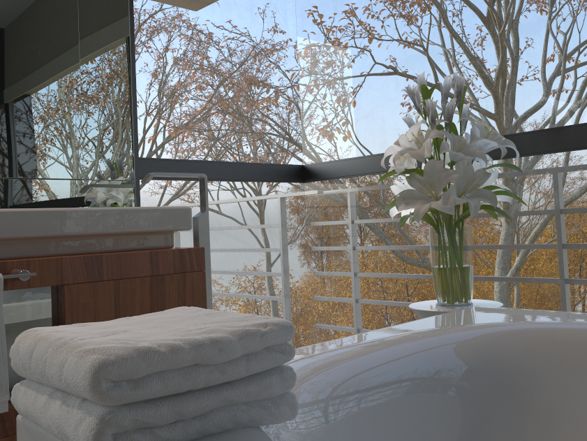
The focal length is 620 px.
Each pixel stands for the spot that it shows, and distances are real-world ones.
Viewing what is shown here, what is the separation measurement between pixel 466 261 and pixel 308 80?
13.8 ft

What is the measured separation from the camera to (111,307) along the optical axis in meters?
1.95

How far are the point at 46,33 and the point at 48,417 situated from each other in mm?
1863

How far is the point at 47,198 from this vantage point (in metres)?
2.29

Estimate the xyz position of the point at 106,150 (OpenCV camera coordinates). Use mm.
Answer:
(-742, -277, 2453)

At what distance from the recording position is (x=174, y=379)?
76cm

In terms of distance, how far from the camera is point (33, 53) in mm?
2253

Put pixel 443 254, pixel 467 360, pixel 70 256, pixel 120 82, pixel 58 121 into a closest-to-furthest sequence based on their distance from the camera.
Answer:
pixel 467 360, pixel 70 256, pixel 443 254, pixel 58 121, pixel 120 82

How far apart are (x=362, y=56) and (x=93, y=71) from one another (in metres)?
3.53

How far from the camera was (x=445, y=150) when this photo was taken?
6.20 feet

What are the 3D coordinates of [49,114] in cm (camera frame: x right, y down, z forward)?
(-90, -39, 229)

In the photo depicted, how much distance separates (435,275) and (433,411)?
79 cm

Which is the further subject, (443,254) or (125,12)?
(125,12)

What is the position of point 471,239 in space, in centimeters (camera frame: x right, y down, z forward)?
(59, 6, 204)

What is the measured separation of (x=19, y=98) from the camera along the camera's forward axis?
7.26 ft

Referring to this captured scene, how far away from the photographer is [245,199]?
8.14 meters

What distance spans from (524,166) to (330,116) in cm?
1152

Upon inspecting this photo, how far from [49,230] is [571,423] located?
4.92 ft

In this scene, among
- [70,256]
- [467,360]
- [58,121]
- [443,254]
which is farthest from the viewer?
[58,121]

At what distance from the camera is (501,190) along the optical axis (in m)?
2.04

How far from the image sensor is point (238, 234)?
5434mm

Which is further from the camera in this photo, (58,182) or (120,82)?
(120,82)

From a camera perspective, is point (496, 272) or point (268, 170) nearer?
point (268, 170)
